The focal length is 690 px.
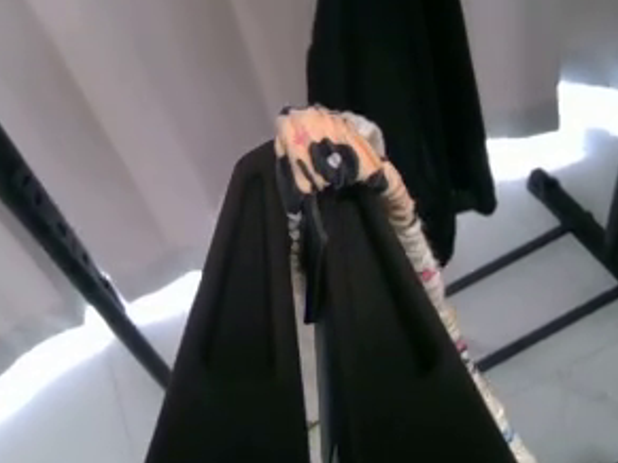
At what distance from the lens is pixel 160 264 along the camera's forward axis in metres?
1.252

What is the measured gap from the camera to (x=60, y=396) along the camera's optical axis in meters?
1.210

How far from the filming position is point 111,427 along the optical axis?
3.841 feet

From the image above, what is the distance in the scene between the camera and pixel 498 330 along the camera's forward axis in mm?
1183

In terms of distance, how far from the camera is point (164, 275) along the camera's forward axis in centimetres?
127.2

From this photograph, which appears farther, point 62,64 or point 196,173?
point 196,173

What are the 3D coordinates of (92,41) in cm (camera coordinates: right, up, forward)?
(-29.5, 25.9, 89.8)

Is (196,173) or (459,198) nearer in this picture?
(459,198)

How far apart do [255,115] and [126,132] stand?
206 millimetres

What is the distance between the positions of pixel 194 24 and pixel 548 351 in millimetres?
744

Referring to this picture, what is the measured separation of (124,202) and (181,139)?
0.529ft

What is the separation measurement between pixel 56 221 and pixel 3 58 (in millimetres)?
369

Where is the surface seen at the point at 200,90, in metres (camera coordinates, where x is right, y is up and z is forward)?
(-0.162, 0.211, 1.007)

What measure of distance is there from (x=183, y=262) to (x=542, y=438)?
648 millimetres

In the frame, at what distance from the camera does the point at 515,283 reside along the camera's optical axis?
4.019 ft

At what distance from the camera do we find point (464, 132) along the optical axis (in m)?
0.730

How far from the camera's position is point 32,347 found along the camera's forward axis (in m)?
1.258

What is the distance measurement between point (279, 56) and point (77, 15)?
30.1 centimetres

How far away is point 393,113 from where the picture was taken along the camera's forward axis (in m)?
0.643

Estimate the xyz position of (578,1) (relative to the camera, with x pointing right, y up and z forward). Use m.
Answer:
(0.469, 0.406, 1.242)
